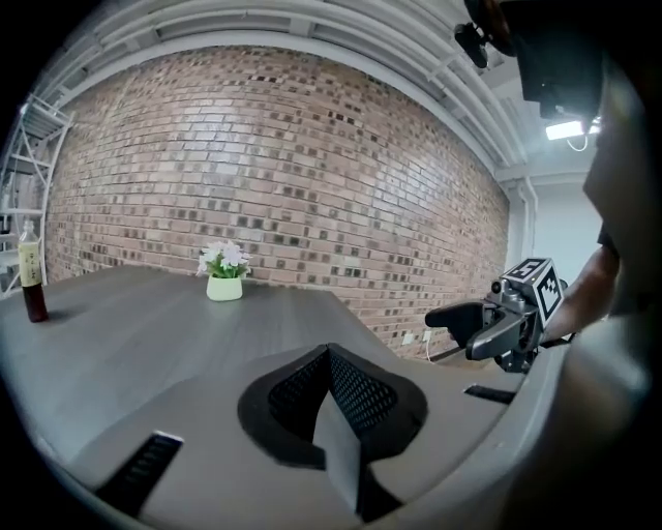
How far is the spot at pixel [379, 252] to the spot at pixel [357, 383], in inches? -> 36 inches
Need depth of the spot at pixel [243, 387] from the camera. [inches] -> 7 inches
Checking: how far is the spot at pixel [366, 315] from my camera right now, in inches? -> 38 inches
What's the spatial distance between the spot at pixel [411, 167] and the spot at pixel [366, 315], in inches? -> 42 inches
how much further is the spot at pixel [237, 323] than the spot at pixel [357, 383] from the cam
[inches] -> 12 inches
